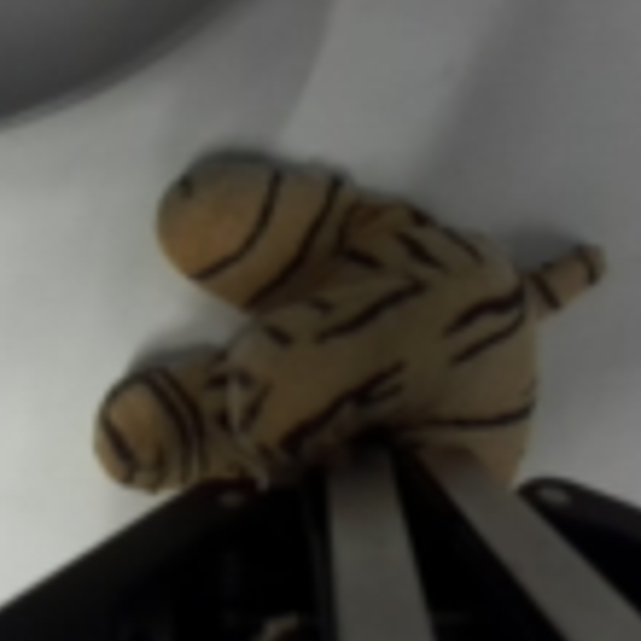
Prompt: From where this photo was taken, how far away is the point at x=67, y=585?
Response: 8.8 cm.

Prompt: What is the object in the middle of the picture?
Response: A plush tiger.

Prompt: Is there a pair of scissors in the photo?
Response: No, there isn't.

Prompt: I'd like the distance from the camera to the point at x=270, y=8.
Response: 15.7 cm.

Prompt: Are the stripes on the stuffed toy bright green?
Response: No, they're dark, nearly black.

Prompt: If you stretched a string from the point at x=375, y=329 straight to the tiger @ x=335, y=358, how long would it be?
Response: 0.9 cm.

